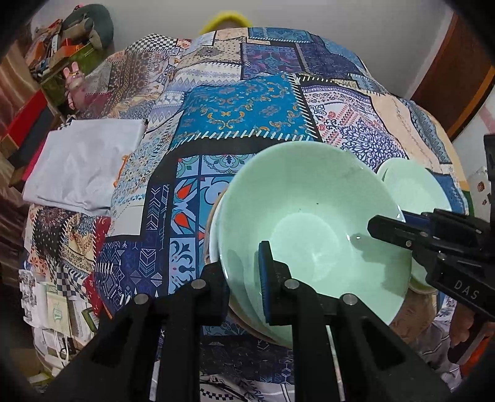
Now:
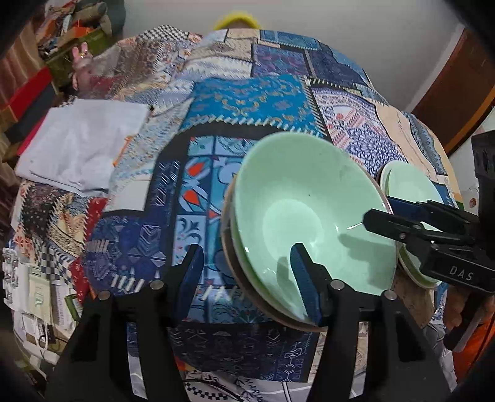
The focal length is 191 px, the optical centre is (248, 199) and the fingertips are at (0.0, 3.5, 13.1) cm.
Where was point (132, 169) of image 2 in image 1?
[128, 194]
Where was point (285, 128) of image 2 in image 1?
[272, 137]
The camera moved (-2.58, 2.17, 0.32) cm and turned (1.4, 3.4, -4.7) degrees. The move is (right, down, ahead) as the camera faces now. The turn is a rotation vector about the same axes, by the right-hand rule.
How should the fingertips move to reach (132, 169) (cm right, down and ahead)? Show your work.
Match in image 1: (128, 194)
Lens distortion: too large to triangulate
Depth by eye: about 20.4 cm
Right of the camera: about -14.4 cm
Down from the camera: about -3.8 cm
From the fingertips = (right, down, depth) - fingertips = (-14.4, -3.8, 20.4) - (0.0, 3.5, 13.1) = (-14.4, -7.3, 7.3) cm
Between the fingers? no
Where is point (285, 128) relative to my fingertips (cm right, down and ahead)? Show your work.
Match in image 1: (272, 137)
Lens distortion: small
Without the rotation = (272, 137) rotated by (-1.4, -3.4, 4.7) degrees = (265, 144)
Shift in x = 265 - 285 = -20 px
Pixels from centre = 265 - 248 = 17 px
Depth = (focal length * move right - pixels from centre * move ahead) / shift = (191 * (-2.58) - 17 * 0.32) / (-20) = (-492.78 - 5.44) / (-20) = -498.22 / (-20) = 24.9 cm
Right of the camera: about 5.2 cm
Down from the camera: about -9.9 cm
From the fingertips = (right, down, depth) - fingertips = (5.2, -9.9, 24.9) - (0.0, 3.5, 13.1) = (5.2, -13.4, 11.8) cm
Between the fingers? no
